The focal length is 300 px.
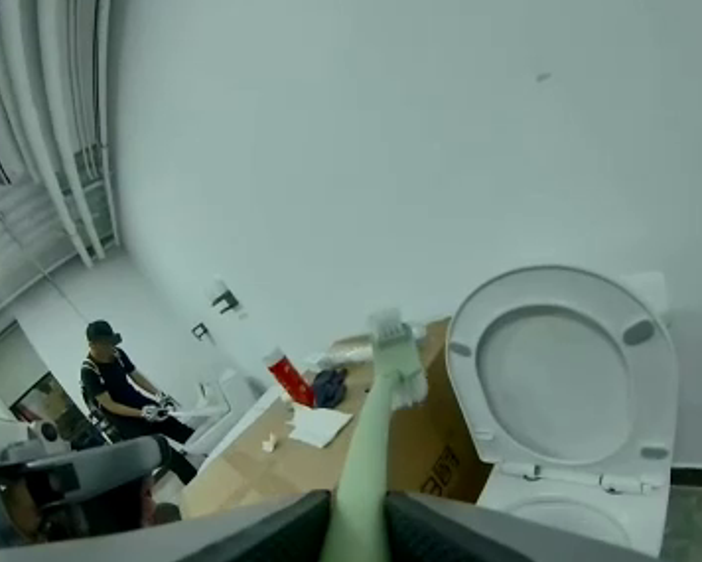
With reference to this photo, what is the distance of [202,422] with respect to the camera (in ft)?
6.90

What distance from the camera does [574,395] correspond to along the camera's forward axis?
0.36m

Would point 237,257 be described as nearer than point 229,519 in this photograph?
No

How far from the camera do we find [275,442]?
692mm

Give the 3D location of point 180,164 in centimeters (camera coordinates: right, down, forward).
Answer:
(-76.8, -55.2, 126.4)

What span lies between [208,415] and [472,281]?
7.575 ft

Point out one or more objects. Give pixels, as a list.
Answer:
- distant person (113, 377)
- toilet brush (369, 458)

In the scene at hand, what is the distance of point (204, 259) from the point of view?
160.9 cm

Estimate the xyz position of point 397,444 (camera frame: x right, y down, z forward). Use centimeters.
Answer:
(9.2, 32.1, 52.4)

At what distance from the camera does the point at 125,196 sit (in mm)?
2012

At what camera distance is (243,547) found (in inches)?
1.98

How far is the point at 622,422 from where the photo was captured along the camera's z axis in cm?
30.1

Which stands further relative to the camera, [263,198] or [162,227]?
[162,227]

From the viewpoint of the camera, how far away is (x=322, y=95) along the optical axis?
0.68 meters

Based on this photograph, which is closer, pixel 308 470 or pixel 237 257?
pixel 308 470

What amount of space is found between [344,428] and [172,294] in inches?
95.90

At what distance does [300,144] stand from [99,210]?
2.65 metres

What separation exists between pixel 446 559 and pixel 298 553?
1.88 inches
